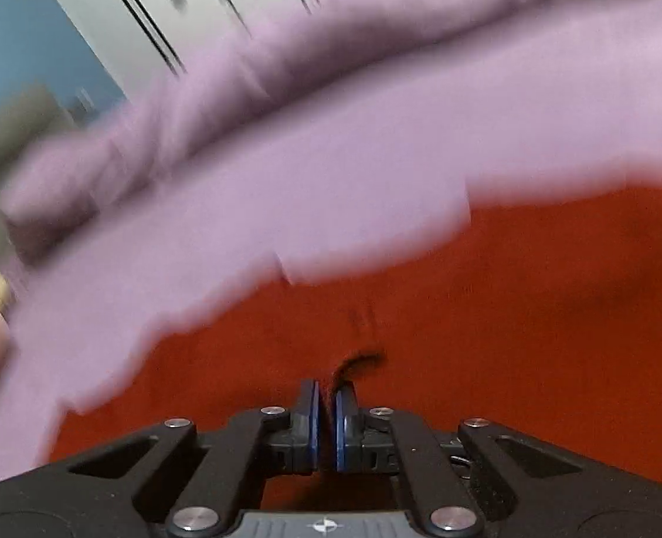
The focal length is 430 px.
Operator: Depth check: is pixel (562, 399) in front of pixel (255, 224) from the camera's point of view? (yes/no)
Robot: Yes
Operator: How distant is pixel (255, 224) from pixel (49, 161)? No need to be exact.
Robot: 82 cm
Operator: Guess how far pixel (440, 178) is from the lens. No need to be exact.
Robot: 33 cm
